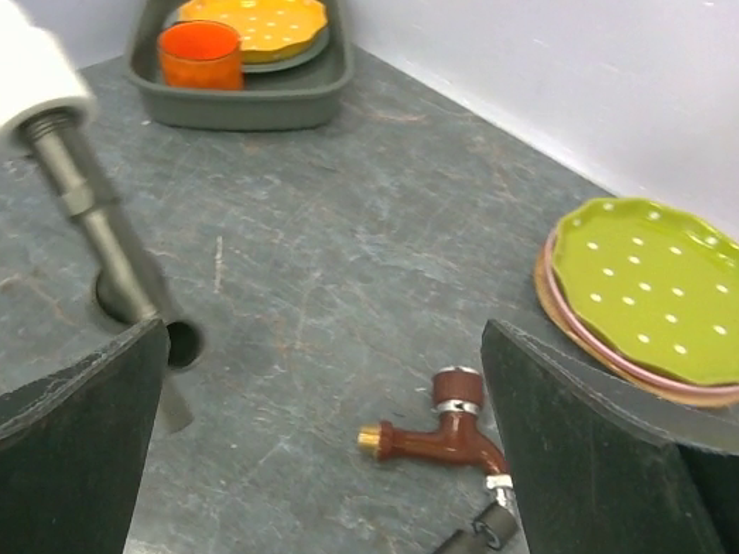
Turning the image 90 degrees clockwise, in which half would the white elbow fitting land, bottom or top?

top

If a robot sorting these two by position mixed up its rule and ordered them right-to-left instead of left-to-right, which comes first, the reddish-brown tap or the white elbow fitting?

the reddish-brown tap

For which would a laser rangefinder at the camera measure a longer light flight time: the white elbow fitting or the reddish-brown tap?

the reddish-brown tap

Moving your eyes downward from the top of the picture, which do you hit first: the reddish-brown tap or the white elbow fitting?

the white elbow fitting

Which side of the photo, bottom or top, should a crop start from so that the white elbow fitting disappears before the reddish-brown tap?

top

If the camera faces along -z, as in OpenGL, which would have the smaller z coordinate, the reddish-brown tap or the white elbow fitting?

the reddish-brown tap

